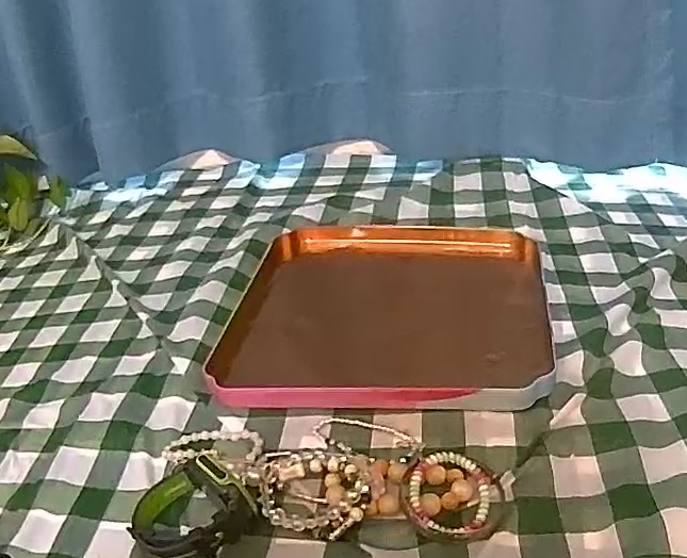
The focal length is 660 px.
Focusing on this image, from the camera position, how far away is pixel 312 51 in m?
0.795

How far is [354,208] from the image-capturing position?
0.731 m

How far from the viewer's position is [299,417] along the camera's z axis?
434 mm

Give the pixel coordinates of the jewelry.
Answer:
(326, 494)

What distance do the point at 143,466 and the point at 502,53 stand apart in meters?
0.569

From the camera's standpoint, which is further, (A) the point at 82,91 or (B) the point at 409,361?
(A) the point at 82,91

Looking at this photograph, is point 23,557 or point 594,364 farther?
point 594,364

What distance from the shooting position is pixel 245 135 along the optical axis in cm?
83.4

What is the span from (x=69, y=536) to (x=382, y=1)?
0.632m

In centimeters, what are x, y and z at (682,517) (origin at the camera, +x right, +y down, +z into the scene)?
(18.8, 12.3, 30.8)

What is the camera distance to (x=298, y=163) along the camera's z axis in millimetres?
869

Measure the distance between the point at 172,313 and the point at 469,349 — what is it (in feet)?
0.860

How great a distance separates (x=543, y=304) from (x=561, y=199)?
226 mm

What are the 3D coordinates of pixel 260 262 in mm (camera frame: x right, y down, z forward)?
(-76, -17, 601)

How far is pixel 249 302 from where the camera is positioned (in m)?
0.557

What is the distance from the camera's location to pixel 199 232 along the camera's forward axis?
719mm

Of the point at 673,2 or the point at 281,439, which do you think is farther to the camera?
the point at 673,2

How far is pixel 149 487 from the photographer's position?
0.394 metres
